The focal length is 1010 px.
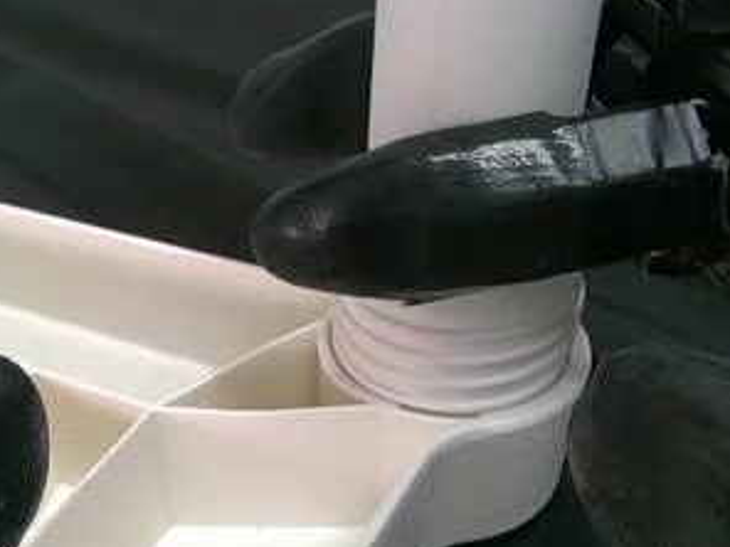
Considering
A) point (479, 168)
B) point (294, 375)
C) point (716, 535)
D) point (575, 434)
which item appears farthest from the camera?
point (294, 375)

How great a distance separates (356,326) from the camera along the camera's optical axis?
0.631 ft

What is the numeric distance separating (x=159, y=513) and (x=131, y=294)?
66 mm

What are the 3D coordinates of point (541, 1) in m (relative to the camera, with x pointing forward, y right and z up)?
(0.160, 0.026, 0.041)

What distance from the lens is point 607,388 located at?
10.1 cm

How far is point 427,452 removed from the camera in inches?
7.26

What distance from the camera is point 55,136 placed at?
389 millimetres

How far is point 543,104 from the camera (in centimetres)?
16.8

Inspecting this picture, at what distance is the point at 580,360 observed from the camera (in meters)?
0.20

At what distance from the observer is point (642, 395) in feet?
0.31

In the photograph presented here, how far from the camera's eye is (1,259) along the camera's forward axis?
0.26 m

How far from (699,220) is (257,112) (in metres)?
0.10

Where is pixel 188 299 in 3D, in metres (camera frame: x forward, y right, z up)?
(0.237, -0.042, -0.006)

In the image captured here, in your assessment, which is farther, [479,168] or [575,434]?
[479,168]

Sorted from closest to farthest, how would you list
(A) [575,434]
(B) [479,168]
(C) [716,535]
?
(C) [716,535]
(A) [575,434]
(B) [479,168]

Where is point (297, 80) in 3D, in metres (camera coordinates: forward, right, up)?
(0.212, -0.014, 0.040)

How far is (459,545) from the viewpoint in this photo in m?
0.21

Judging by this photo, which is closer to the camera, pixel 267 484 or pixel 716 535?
pixel 716 535

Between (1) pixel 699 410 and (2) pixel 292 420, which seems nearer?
(1) pixel 699 410

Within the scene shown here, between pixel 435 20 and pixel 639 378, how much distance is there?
0.276 feet

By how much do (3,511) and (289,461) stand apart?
0.11m

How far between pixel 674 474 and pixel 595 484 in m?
0.02
